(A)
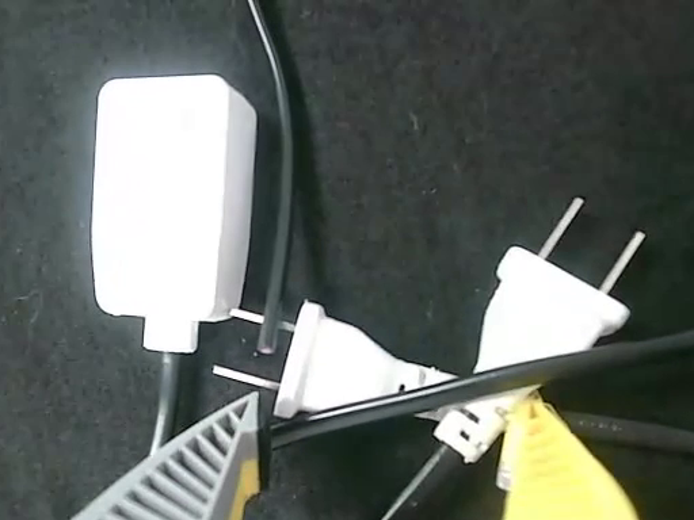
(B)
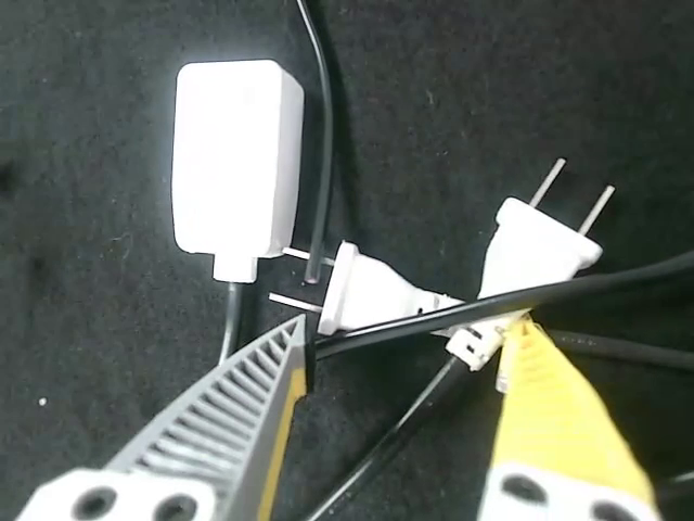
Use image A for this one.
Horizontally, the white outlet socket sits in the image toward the left.
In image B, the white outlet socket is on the left.
